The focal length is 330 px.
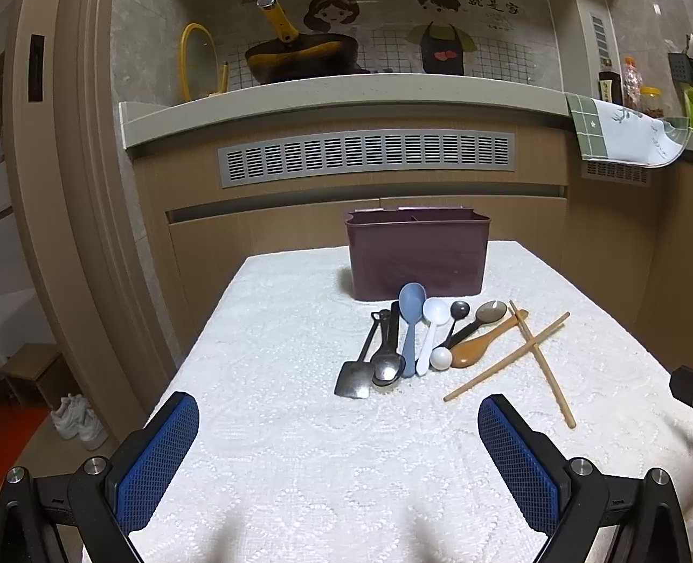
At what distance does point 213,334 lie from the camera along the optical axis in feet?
1.253

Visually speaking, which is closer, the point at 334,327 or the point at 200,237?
the point at 334,327

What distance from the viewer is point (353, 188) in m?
0.624

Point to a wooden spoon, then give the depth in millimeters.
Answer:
(484, 344), 320 millimeters

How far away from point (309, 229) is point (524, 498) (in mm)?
614

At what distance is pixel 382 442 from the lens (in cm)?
22.6

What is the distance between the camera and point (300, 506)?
178 millimetres

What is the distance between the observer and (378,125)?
57.0cm

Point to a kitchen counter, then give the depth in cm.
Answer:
[336,99], 52.6 cm

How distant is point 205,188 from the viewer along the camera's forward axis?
60.3cm

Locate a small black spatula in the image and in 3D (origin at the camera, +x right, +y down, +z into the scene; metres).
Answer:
[355,376], at (0.008, 0.087, 0.294)

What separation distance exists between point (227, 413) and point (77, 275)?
0.484 m

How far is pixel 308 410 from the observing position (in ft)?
0.866

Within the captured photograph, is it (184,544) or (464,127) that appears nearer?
(184,544)

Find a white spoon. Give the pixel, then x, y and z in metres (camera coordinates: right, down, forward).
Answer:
(433, 322), at (0.099, 0.047, 0.367)

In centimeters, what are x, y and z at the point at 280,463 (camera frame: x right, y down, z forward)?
(-4.8, 13.2, 21.2)

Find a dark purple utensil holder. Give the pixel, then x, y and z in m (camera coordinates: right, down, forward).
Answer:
[417,255], at (0.089, -0.033, 0.409)

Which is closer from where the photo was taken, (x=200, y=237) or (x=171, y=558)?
(x=171, y=558)

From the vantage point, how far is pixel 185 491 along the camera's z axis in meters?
0.181

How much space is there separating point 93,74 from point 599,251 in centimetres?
118.1

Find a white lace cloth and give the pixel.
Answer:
[309,460]

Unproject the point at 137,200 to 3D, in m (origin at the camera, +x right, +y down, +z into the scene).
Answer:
(-0.443, -0.178, 0.592)

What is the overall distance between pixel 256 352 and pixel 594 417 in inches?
13.52
